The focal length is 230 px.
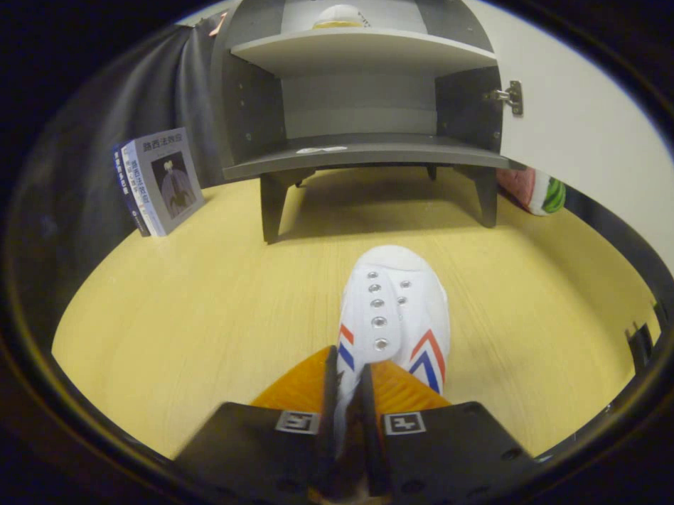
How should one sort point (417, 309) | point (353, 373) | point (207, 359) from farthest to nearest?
point (207, 359), point (417, 309), point (353, 373)

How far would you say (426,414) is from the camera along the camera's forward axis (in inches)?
2.38

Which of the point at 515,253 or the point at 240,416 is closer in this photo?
the point at 240,416

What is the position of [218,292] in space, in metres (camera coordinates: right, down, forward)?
(-0.143, 0.053, 0.250)

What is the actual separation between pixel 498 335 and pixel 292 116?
574 millimetres

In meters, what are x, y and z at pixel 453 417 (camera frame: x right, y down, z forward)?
(0.041, 0.069, 0.055)

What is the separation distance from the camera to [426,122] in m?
0.439

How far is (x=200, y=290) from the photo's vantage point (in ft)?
0.834

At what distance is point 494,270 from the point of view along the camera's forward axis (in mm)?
231

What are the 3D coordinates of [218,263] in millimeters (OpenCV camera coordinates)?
(-165, 15, 295)

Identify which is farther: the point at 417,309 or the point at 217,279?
the point at 217,279

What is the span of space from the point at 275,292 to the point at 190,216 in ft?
1.271

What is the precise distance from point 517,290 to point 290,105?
568 millimetres

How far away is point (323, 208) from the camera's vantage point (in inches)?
15.01

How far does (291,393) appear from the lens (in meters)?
0.089

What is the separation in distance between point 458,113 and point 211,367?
1.889 ft

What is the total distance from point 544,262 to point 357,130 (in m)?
0.475

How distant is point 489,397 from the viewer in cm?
11.7

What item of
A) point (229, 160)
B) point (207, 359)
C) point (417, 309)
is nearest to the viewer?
point (417, 309)

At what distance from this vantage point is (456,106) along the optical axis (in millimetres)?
322

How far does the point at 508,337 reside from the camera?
15.9 centimetres

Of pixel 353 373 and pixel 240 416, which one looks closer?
pixel 240 416

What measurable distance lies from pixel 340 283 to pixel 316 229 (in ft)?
0.388
